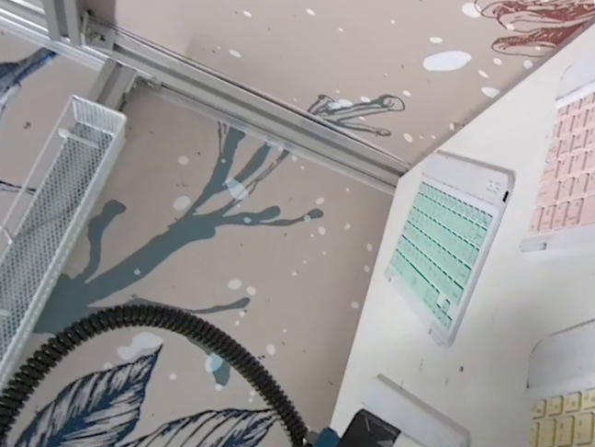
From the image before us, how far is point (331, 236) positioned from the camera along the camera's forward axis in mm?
897

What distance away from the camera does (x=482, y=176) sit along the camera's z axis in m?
0.56

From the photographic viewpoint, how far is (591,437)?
0.29 metres

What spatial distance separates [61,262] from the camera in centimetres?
78.9

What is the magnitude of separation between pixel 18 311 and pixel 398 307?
0.38m

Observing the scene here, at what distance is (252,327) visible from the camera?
85.6 cm

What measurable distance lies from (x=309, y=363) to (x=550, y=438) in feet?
1.80

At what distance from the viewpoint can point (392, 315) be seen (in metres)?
0.69

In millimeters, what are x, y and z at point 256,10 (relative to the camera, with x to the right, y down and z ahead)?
(-36, -213, 720)

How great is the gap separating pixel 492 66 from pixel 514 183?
184 millimetres

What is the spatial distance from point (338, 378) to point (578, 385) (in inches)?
22.21

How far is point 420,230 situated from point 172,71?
0.38 metres

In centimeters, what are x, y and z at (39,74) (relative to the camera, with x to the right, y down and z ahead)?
(-27.4, -16.3, 86.6)

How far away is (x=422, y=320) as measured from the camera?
579mm

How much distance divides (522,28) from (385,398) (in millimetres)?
358

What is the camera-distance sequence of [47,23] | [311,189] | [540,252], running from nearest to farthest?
[540,252], [47,23], [311,189]

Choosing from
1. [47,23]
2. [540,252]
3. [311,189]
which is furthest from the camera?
[311,189]

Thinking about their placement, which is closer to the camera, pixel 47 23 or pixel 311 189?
pixel 47 23

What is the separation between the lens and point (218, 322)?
0.85 meters

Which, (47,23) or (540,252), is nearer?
(540,252)

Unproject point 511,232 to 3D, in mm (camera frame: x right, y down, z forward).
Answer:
(166, 7, 469)

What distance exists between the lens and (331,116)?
867 millimetres
